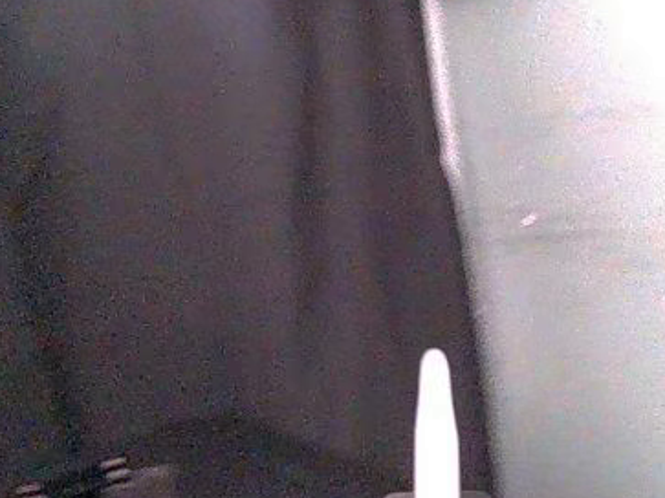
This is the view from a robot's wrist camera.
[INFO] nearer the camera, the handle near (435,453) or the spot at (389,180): the handle near (435,453)
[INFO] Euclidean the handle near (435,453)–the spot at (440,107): 760 mm
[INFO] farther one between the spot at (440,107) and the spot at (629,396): the spot at (440,107)
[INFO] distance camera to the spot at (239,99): 826 mm
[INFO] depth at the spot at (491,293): 881 mm
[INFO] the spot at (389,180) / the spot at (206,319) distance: 270 mm
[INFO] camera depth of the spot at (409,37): 852 mm
